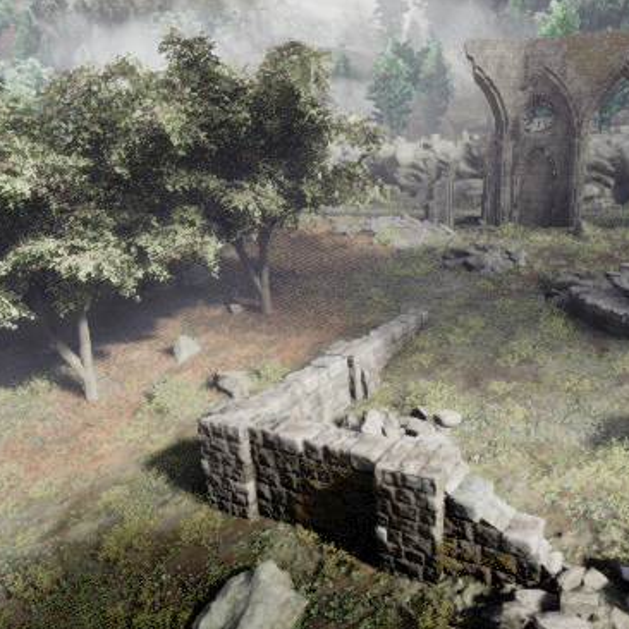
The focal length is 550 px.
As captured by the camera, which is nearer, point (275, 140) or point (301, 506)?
point (301, 506)

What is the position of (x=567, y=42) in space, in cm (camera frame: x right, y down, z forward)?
(1322, -1411, 2786)

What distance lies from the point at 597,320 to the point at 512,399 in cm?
549

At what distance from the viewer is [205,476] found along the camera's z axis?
14.6m

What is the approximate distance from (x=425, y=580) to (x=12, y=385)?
16448 mm

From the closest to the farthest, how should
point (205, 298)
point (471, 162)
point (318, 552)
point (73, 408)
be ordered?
point (318, 552), point (73, 408), point (205, 298), point (471, 162)

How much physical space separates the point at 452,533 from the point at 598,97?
26.7m

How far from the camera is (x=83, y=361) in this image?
18888 millimetres

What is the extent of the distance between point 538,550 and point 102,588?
8.95 m

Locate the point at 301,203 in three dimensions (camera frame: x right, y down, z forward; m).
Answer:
(-0.35, -4.33, 22.47)

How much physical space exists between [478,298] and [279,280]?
31.5 feet

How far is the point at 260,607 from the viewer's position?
10141 mm

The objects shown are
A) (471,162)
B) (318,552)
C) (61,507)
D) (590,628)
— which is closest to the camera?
(590,628)

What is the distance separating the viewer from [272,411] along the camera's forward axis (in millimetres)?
13262

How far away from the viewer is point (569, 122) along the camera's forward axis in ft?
94.9

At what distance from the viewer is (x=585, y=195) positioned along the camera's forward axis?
133 ft

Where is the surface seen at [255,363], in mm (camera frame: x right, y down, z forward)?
(-1960, 1769, 19851)

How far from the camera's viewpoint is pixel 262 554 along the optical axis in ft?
39.5

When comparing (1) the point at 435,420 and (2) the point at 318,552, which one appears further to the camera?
(1) the point at 435,420

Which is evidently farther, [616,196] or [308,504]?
[616,196]

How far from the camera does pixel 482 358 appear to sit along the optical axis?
17.9 meters

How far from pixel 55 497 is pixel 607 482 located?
44.9 feet

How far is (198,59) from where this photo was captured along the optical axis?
69.2ft
